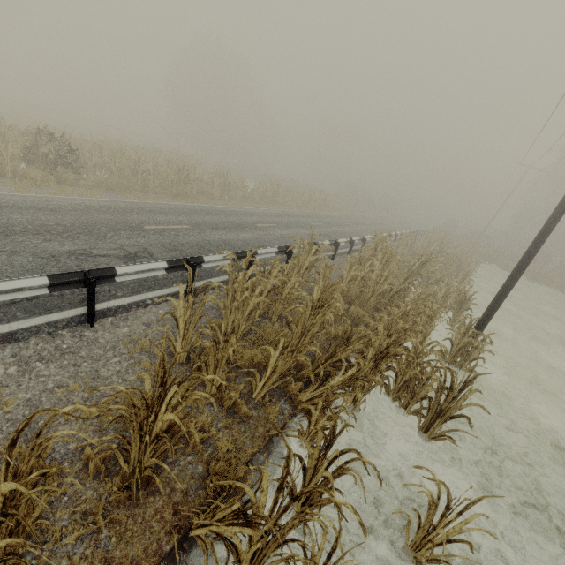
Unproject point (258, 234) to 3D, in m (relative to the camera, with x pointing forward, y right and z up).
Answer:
(12.52, -1.08, 2.13)

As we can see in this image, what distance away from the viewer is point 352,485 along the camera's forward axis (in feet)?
13.6

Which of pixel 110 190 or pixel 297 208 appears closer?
pixel 110 190

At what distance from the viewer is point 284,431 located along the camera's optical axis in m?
3.99

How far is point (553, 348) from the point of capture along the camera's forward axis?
43.0ft

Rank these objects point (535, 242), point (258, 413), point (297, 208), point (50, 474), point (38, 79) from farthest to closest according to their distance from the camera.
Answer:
point (38, 79) → point (297, 208) → point (535, 242) → point (258, 413) → point (50, 474)

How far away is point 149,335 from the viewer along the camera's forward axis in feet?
16.6

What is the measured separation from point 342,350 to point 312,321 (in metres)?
0.73

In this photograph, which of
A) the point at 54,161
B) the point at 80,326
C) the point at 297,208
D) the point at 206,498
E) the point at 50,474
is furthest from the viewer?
the point at 297,208

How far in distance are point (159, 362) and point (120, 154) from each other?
61.2ft

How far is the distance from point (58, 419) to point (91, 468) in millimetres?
882

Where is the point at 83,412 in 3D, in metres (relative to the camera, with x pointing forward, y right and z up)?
(3.37, -2.37, -1.55)

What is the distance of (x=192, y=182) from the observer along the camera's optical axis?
18.1 metres

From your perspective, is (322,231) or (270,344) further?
(322,231)

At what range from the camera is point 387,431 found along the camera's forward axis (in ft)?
17.4

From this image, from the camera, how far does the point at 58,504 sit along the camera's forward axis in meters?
2.63

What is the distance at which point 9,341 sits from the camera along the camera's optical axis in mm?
4020

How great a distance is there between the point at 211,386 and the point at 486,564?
4.37 metres

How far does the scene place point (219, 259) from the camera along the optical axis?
7.02 meters

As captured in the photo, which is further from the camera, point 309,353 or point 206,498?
point 309,353

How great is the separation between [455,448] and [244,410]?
4335 mm

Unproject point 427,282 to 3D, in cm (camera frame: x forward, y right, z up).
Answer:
(1370, 704, 2)
